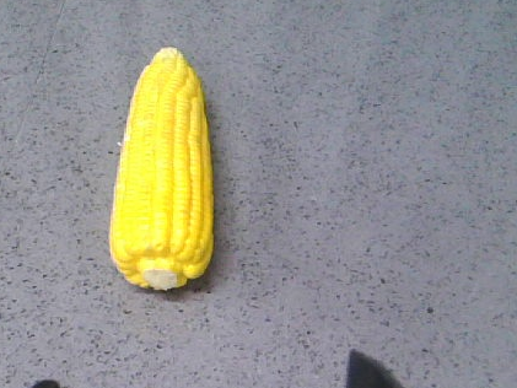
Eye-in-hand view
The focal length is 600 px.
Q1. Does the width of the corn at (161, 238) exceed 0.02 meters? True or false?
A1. true

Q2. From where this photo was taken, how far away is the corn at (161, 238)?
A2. 27.6 centimeters

